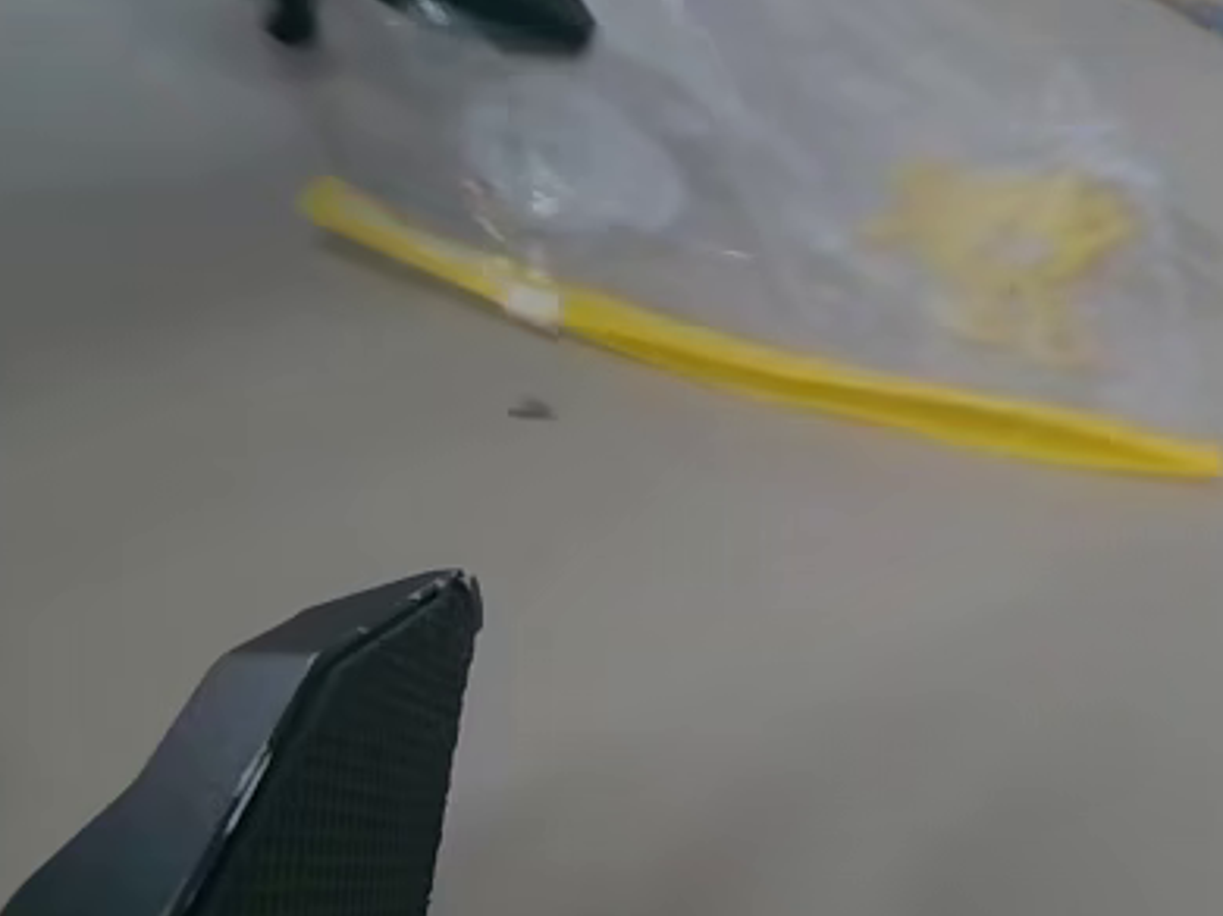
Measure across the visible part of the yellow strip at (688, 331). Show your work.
Actual size ≈ 21.7 cm
Edge pixels: (309, 218), (1183, 479)
Size in pixels = √((1183 - 309)² + (479 - 218)²) = 912 px
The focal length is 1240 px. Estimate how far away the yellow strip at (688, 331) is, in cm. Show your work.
Distance from the camera = focal length · actual size / size in pixels = 1240 · 21.7 / 912 = 29.5 cm
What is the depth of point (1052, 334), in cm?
33.2
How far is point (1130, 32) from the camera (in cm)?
51.3
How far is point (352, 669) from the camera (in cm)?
7.6
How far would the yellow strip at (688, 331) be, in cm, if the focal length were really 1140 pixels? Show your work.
Distance from the camera = focal length · actual size / size in pixels = 1140 · 21.7 / 912 = 27.1 cm
